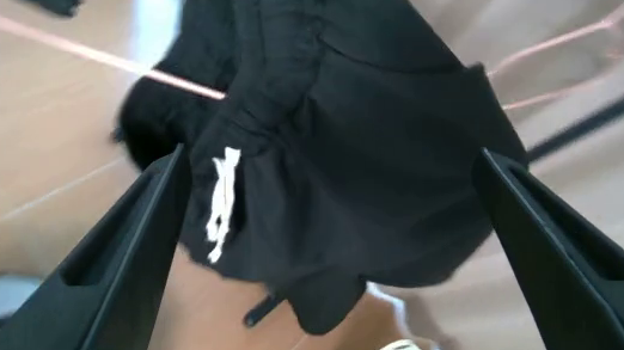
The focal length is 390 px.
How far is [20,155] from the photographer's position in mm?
1119

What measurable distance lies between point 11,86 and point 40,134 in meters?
0.177

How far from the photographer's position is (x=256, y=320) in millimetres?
1171

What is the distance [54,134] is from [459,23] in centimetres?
117.7

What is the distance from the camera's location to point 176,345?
1.075 m

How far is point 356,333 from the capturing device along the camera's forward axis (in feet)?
4.208

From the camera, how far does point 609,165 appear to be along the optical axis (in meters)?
0.666

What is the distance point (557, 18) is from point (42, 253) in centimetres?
132.7

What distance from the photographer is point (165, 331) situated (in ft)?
3.535

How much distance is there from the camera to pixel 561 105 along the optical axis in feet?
2.268

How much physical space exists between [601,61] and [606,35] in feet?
0.134

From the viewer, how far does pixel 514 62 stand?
73.7 centimetres

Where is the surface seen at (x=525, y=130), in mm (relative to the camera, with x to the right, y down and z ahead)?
(412, -85, 749)

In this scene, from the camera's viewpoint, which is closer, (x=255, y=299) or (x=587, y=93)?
(x=587, y=93)

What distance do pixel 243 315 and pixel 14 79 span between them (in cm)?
102.4

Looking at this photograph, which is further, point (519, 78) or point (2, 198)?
point (2, 198)

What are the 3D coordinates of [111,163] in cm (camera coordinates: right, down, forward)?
(-63.4, -3.7, 120.4)

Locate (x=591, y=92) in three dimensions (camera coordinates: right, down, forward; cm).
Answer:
(46.9, -13.9, 65.3)

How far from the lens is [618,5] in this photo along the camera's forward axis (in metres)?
0.601

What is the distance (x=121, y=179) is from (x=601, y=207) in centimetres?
122.9

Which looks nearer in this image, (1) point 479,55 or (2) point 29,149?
(1) point 479,55
